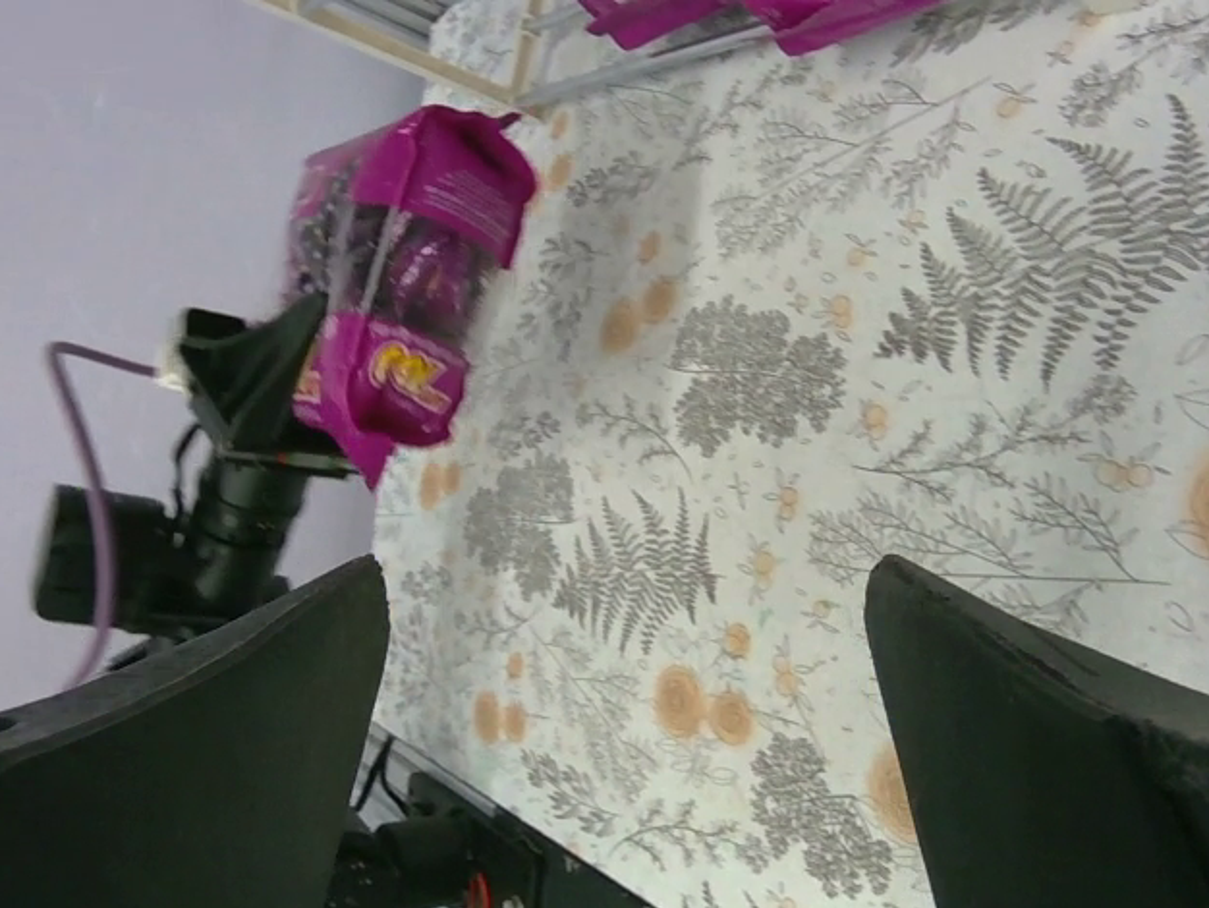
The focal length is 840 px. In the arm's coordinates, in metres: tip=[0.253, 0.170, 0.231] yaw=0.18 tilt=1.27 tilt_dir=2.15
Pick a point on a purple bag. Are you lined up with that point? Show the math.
Purple bag: pixel (414, 194)
Going straight down, the gripper lands at: (1146, 606)
Gap right in the picture ~ -0.208 m
Gap up in the picture ~ 0.186 m
Picture right, in the arm's axes = (cos(yaw), sin(yaw)) = (cos(0.18), sin(0.18)) = (0.984, 0.179)
Picture up, in the arm's axes = (-sin(yaw), cos(yaw)) = (-0.179, 0.984)
Move = gap right * picture right + gap up * picture up = -0.208 * (0.984, 0.179) + 0.186 * (-0.179, 0.984) = (-0.238, 0.146) m
New position = tip + move = (0.253, 0.170) + (-0.238, 0.146) = (0.015, 0.316) m
Distance to move = sqrt((-0.238)**2 + 0.146**2) = 0.279 m
Lined up (within 0.02 m)? 0.279 >= 0.02, so no
